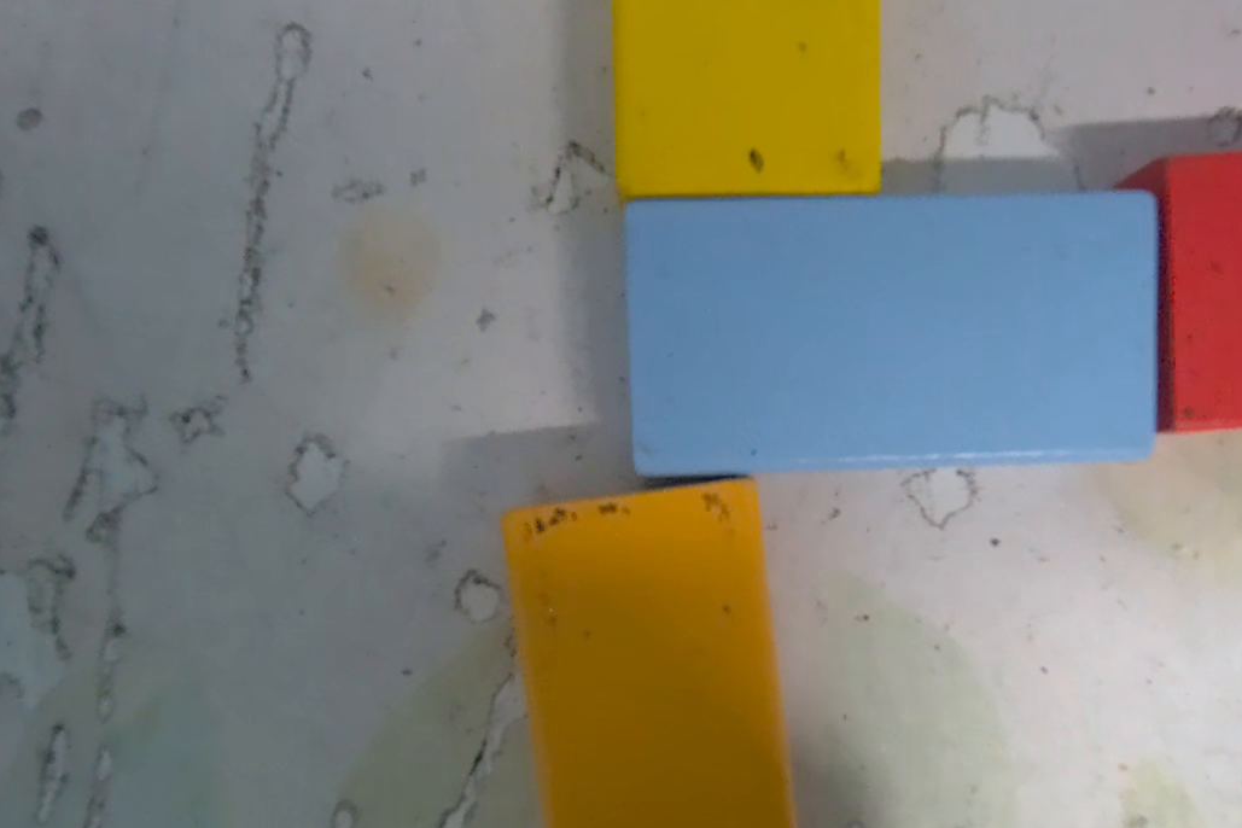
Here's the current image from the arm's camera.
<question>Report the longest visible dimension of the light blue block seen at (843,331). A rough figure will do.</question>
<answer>approx. 58 millimetres</answer>
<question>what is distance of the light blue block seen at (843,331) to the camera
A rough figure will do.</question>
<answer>approx. 89 millimetres</answer>
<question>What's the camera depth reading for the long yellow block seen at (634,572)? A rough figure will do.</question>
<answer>approx. 88 millimetres</answer>
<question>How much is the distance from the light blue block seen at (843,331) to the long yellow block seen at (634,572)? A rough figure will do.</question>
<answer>approx. 34 millimetres</answer>
